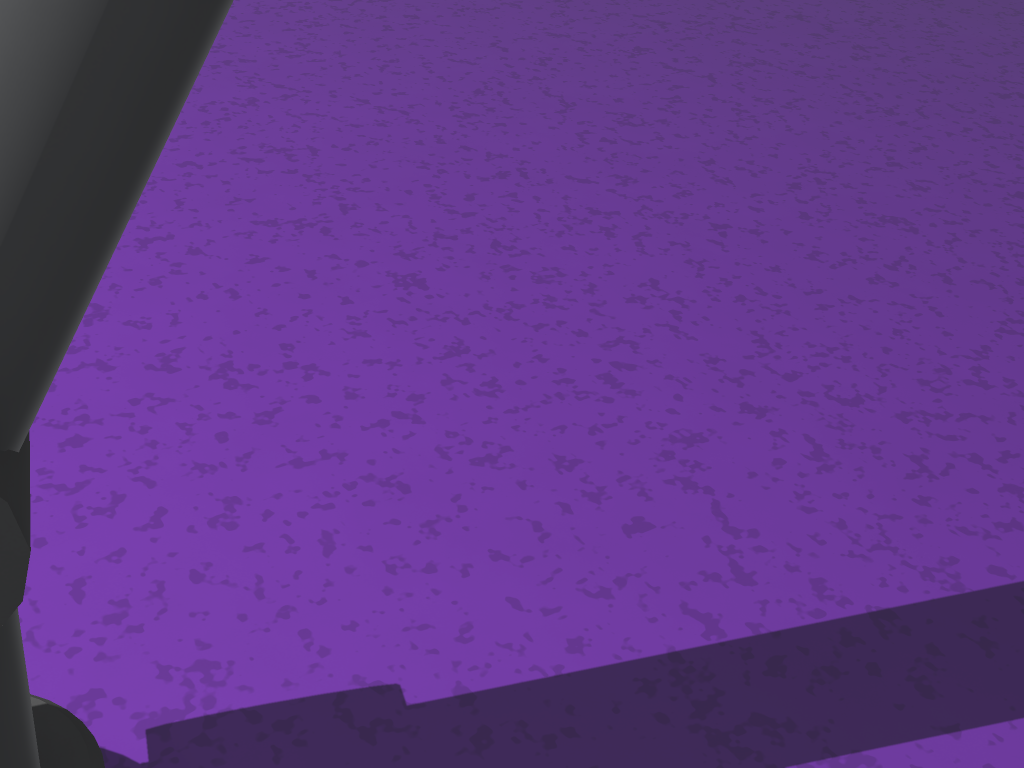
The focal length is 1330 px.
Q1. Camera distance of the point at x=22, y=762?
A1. Somewhere near 36.0 cm.

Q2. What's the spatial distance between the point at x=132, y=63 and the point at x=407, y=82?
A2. My estimate is 75.9 cm.

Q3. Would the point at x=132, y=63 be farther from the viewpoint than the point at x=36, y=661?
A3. Nope.

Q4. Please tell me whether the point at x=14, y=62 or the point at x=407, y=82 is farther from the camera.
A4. It's the point at x=407, y=82.

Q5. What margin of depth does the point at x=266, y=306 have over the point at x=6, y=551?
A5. The gap is 39.6 cm.

